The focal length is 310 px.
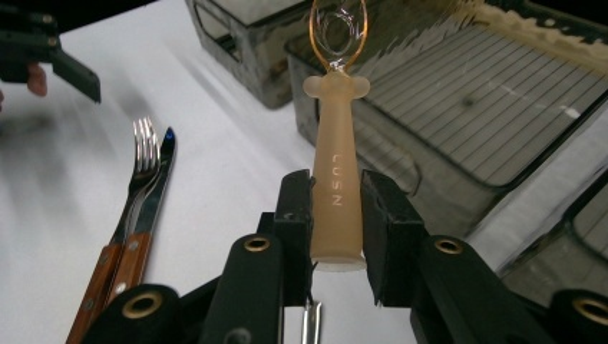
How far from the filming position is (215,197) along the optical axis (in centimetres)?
22.6

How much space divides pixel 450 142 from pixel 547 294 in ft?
0.430

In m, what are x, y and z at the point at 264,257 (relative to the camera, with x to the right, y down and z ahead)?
(-0.008, 0.017, 0.062)

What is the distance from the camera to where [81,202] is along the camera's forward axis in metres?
0.234

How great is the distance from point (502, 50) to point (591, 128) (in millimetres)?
112

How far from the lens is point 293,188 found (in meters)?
0.085

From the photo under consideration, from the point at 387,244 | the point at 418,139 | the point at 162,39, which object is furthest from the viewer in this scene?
the point at 162,39

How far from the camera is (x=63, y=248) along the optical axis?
0.211m

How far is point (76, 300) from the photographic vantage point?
188mm

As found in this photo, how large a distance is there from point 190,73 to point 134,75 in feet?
0.207

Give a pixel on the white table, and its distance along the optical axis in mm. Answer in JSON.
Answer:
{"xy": [215, 178], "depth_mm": 237}

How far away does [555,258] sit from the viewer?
11.9cm

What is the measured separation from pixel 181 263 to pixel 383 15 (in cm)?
23.4

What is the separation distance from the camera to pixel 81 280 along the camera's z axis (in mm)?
195

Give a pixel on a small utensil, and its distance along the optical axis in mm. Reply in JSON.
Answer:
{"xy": [334, 178], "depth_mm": 91}

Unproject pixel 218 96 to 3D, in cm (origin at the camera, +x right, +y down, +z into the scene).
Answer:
(-8.1, -7.2, 29.7)

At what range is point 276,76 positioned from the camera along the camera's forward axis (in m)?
0.252

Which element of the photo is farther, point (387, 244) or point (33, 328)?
point (33, 328)

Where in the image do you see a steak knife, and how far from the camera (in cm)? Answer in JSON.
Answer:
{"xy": [161, 178], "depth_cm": 23.7}

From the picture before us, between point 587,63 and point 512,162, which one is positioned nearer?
point 512,162

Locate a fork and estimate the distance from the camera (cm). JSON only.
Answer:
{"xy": [139, 172], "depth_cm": 24.1}
